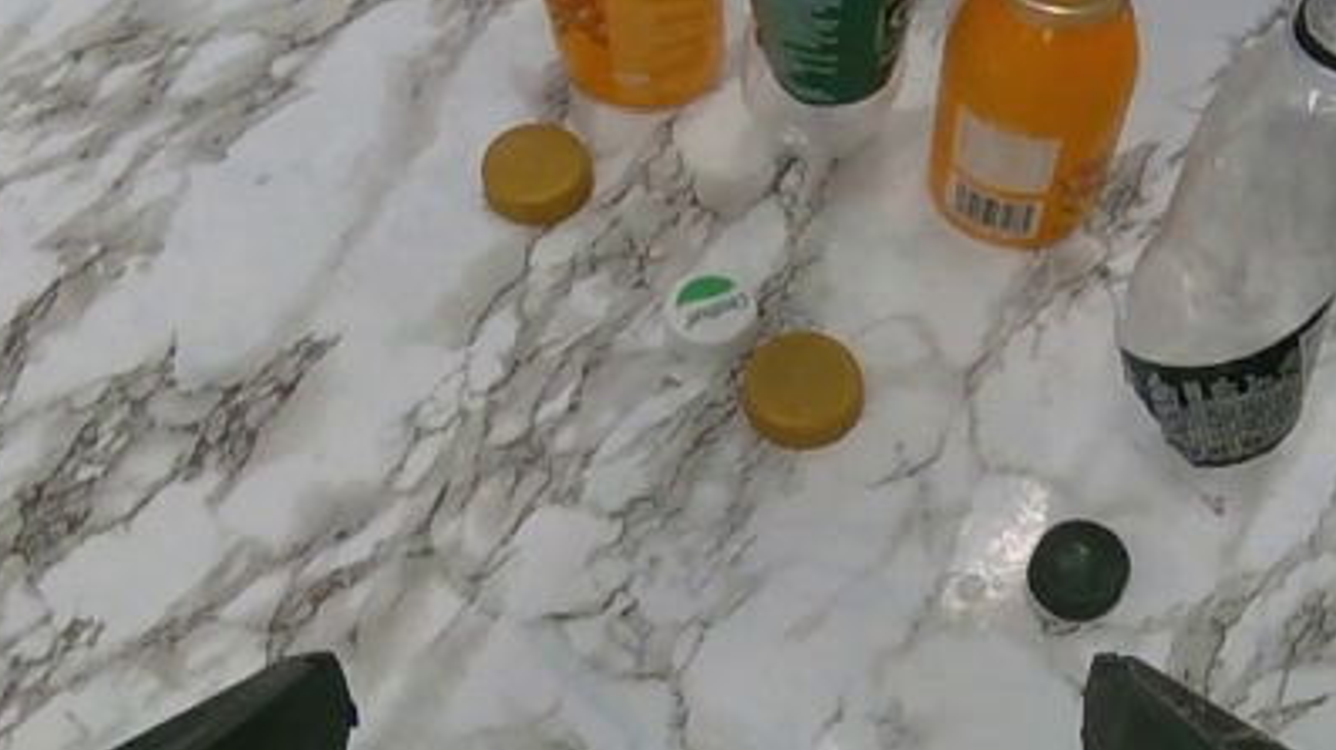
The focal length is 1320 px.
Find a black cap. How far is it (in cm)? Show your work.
Pixel: (1081, 559)
Edge pixels: (1057, 616), (1102, 525)
Apparent size = sqrt((1102 - 1057)^2 + (616 - 525)^2) = 102 px
Real size: about 3.1 cm
Distance from the camera = focal length * real size / apparent size = 1320 * 3.1 / 102 = 40.1 cm
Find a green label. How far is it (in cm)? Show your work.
Pixel: (829, 21)
Edge pixels: (752, 5), (905, 27)
Apparent size = sqrt((905 - 752)^2 + (27 - 5)^2) = 155 px
Real size: about 4.8 cm
Distance from the camera = focal length * real size / apparent size = 1320 * 4.8 / 155 = 40.9 cm
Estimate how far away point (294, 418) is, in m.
0.440
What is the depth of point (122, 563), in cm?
41.6
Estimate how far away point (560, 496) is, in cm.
42.7
